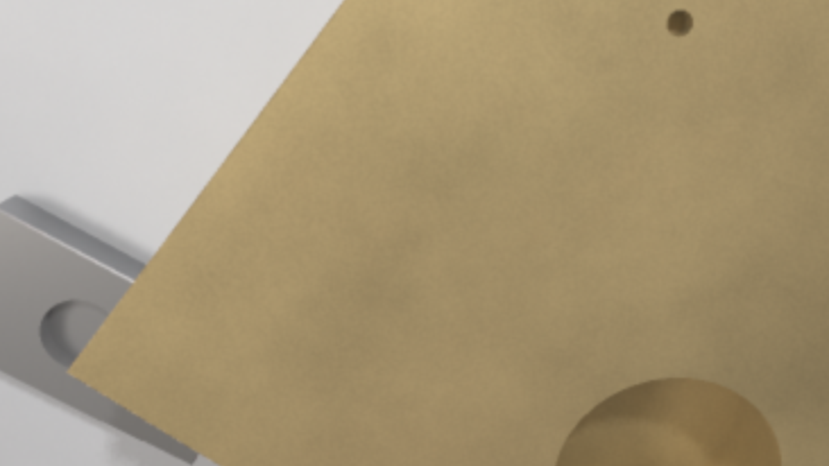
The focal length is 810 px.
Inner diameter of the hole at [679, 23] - 5 millimeters
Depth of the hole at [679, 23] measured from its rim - 6 millimeters
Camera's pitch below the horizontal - 70 deg
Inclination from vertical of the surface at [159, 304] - 90 deg
